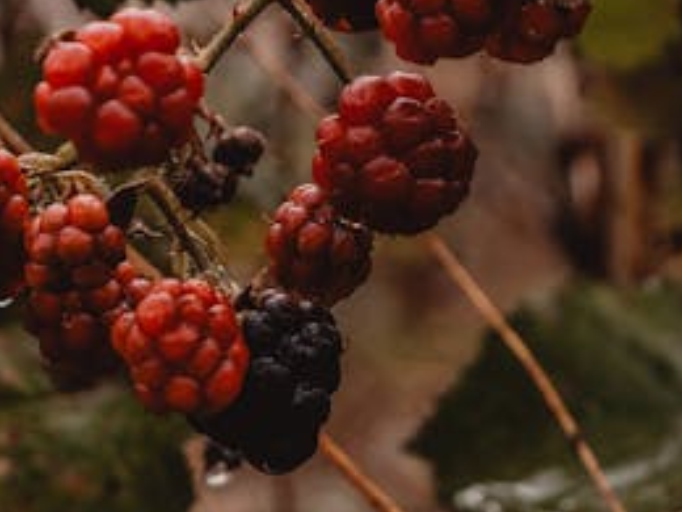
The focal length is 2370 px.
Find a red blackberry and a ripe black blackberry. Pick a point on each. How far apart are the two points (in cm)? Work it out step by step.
Red blackberry: at (77, 284), depth ≈ 21.3 cm
Ripe black blackberry: at (281, 384), depth ≈ 21.6 cm
Offset in the image plane ≈ 2.1 cm
Depth offset = 21.6 - 21.3 = 0.3 cm
Total distance = √(offset in the image plane² + depth offset²) = √(2.1² + 0.3²) = 2.1 cm
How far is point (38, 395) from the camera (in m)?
0.342
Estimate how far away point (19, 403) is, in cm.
34.1
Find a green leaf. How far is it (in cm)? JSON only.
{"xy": [664, 410], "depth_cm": 32.8}
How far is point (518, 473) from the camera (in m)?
0.316
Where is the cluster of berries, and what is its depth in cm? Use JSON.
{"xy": [179, 321], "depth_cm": 20.8}
